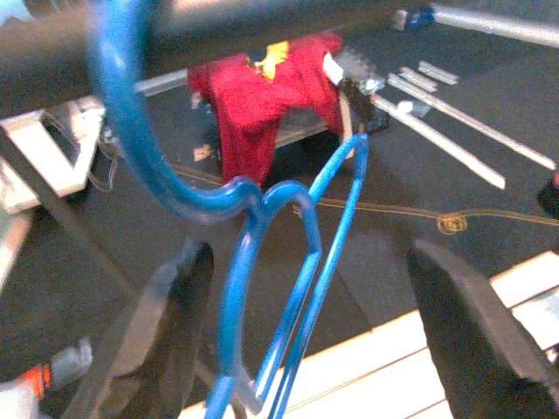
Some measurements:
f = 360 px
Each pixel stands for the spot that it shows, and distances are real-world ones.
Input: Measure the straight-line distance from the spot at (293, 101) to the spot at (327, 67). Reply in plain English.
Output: roughly 6.1 inches
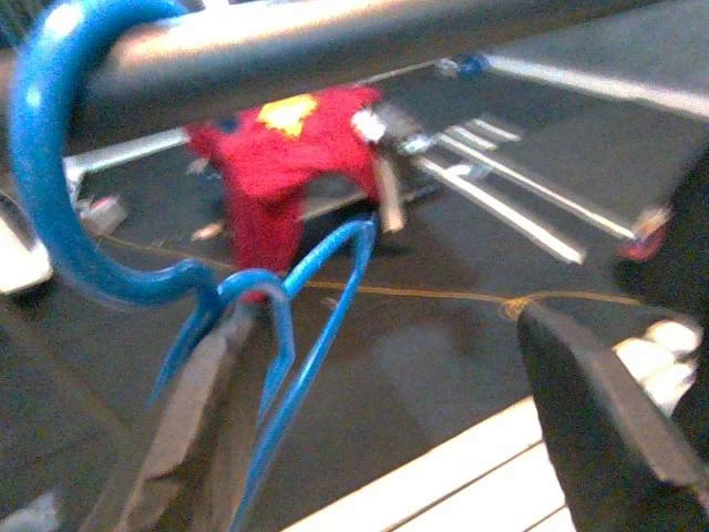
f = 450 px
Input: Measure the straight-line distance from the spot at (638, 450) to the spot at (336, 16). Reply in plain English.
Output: roughly 3.9 inches
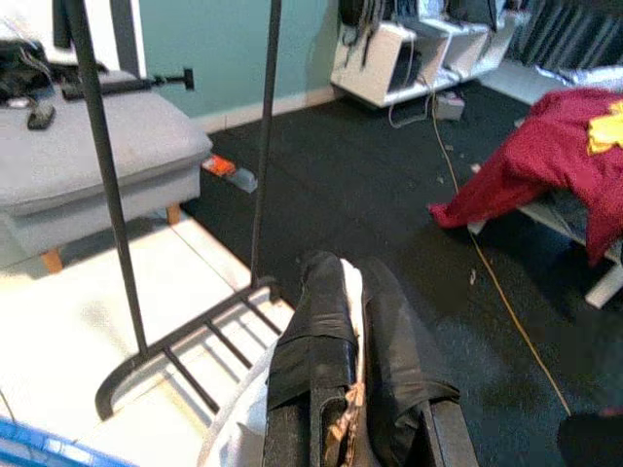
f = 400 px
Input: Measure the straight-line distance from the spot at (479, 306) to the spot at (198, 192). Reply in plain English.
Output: roughly 36.4 inches
